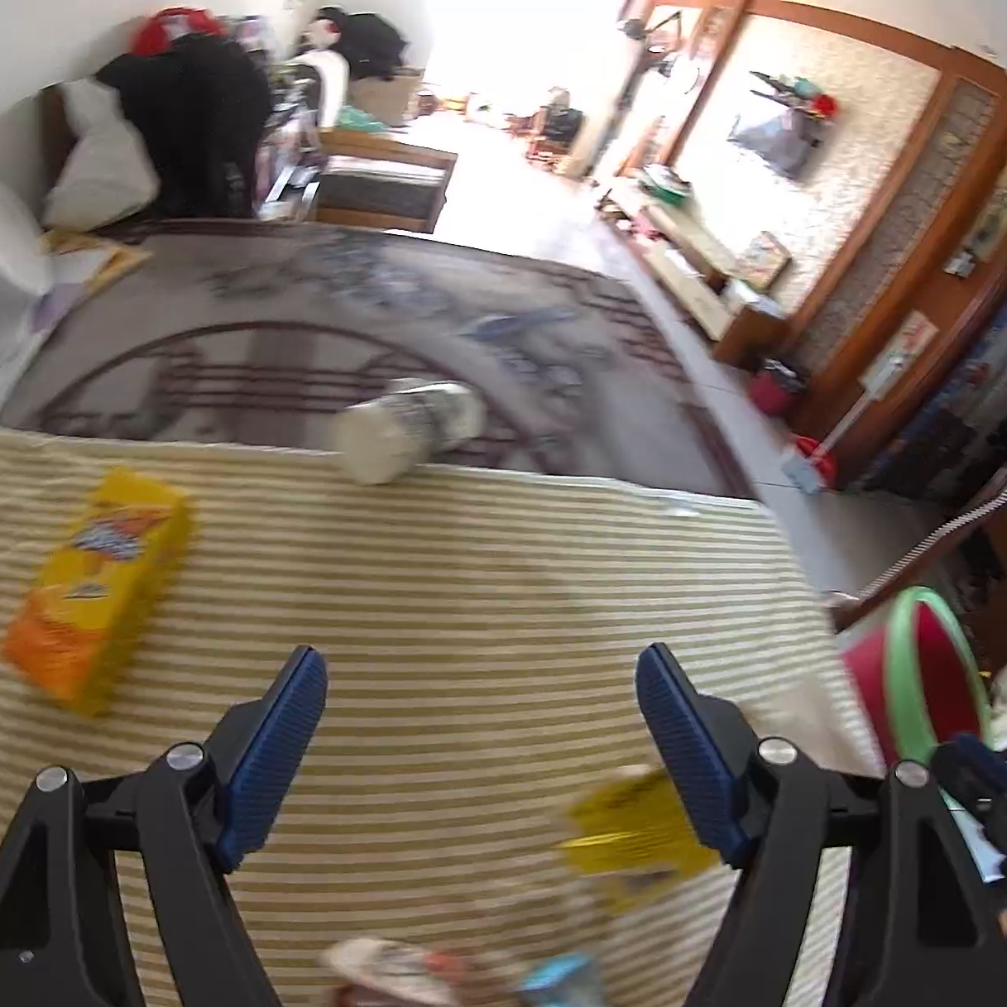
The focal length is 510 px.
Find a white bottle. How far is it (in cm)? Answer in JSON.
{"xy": [405, 427], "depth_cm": 30.7}
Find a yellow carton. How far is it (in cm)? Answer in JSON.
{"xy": [633, 828], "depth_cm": 19.3}
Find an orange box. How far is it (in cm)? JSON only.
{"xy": [91, 597], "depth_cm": 19.1}
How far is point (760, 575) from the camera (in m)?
0.39
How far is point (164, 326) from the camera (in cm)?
36.1
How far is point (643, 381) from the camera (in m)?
0.52
